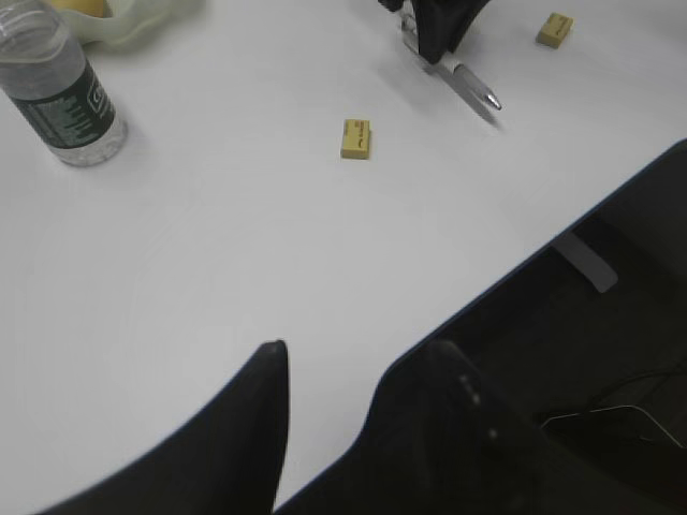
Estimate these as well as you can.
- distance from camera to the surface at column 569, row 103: 18 inches
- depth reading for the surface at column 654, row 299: 42 inches
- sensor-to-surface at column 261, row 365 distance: 4 inches
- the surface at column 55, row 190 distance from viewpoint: 16 inches
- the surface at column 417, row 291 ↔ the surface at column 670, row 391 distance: 34 inches
